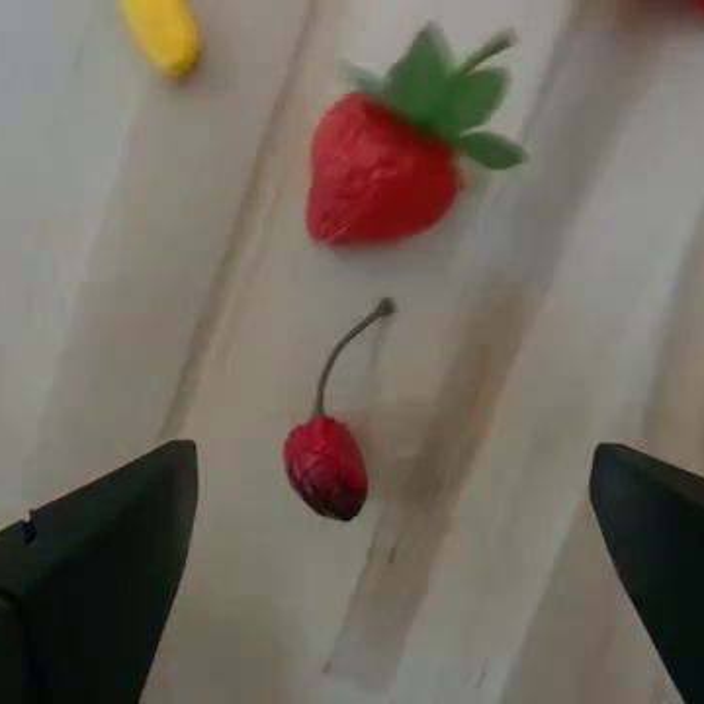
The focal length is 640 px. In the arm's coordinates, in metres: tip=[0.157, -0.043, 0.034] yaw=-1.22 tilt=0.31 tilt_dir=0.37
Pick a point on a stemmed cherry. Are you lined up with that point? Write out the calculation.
Stemmed cherry: pixel (327, 464)
Where the gripper would land: (384, 431)
Offset right in the picture ≈ -0.013 m
Offset up in the picture ≈ -0.004 m
Picture right, in the arm's axes = (cos(yaw), sin(yaw)) = (cos(-1.22), sin(-1.22)) = (0.344, -0.939)
Picture up, in the arm's axes = (-sin(yaw), cos(yaw)) = (0.939, 0.344)
Move = offset right × picture right + offset up × picture up = -0.013 × (0.344, -0.939) + (-0.004) × (0.939, 0.344) = (-0.008, 0.011) m
Goal = tip + move = (0.157, -0.043) + (-0.008, 0.011) = (0.149, -0.032) m
Length of the move = √((-0.008)² + 0.011²) = 0.014 m
Lined up (within 0.02 m)? 0.014 < 0.02, so yes
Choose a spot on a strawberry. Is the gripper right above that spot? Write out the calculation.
Strawberry: pixel (384, 167)
Where the gripper would land: (384, 431)
Offset right in the picture ≈ -0.001 m
Offset up in the picture ≈ 0.055 m
Picture right, in the arm's axes = (cos(yaw), sin(yaw)) = (cos(-1.22), sin(-1.22)) = (0.344, -0.939)
Picture up, in the arm's axes = (-sin(yaw), cos(yaw)) = (0.939, 0.344)
Move = offset right × picture right + offset up × picture up = -0.001 × (0.344, -0.939) + 0.055 × (0.939, 0.344) = (0.051, 0.020) m
Goal = tip + move = (0.157, -0.043) + (0.051, 0.020) = (0.208, -0.023) m
Length of the move = √(0.051² + 0.020²) = 0.055 m
Lined up (within 0.02 m)? 0.055 ≥ 0.02, so no
